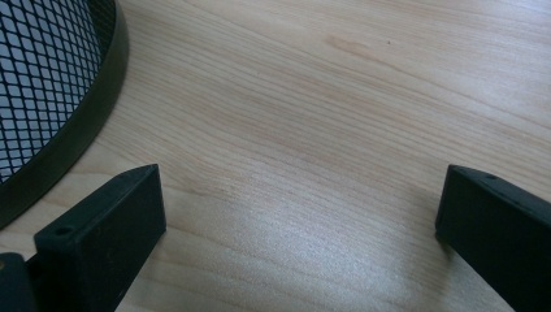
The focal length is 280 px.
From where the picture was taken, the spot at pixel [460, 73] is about 5.0 in away.
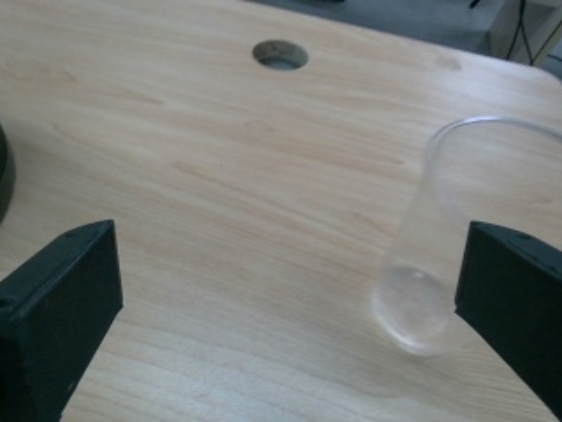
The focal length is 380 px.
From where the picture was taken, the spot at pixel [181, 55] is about 12.5 in away.
